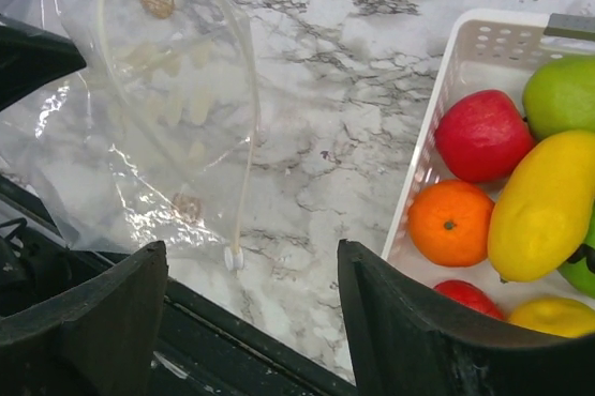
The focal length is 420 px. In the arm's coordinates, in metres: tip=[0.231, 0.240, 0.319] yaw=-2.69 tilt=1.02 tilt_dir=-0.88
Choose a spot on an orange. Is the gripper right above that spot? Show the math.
Orange: at (449, 214)
Spot straight below the gripper: (376, 240)
Error right in the picture ≈ 0.070 m
Error up in the picture ≈ 0.021 m
Picture right, in the arm's axes = (cos(yaw), sin(yaw)) = (cos(-2.69), sin(-2.69)) = (-0.900, -0.436)
Picture up, in the arm's axes = (-sin(yaw), cos(yaw)) = (0.436, -0.900)
Move = error right × picture right + error up × picture up = 0.070 × (-0.900, -0.436) + 0.021 × (0.436, -0.900) = (-0.054, -0.049) m
Target = tip + move = (0.231, 0.240) + (-0.054, -0.049) = (0.177, 0.191) m
Length of the move = √((-0.054)² + (-0.049)²) = 0.073 m
Lined up (within 0.02 m)? 0.073 ≥ 0.02, so no
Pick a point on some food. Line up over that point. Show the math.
Food: at (482, 136)
Spot straight below the gripper: (376, 240)
Error right in the picture ≈ 0.097 m
Error up in the picture ≈ 0.082 m
Picture right, in the arm's axes = (cos(yaw), sin(yaw)) = (cos(-2.69), sin(-2.69)) = (-0.900, -0.436)
Picture up, in the arm's axes = (-sin(yaw), cos(yaw)) = (0.436, -0.900)
Move = error right × picture right + error up × picture up = 0.097 × (-0.900, -0.436) + 0.082 × (0.436, -0.900) = (-0.052, -0.116) m
Target = tip + move = (0.231, 0.240) + (-0.052, -0.116) = (0.179, 0.124) m
Length of the move = √((-0.052)² + (-0.116)²) = 0.127 m
Lined up before the move (within 0.02 m)? 0.127 ≥ 0.02, so no
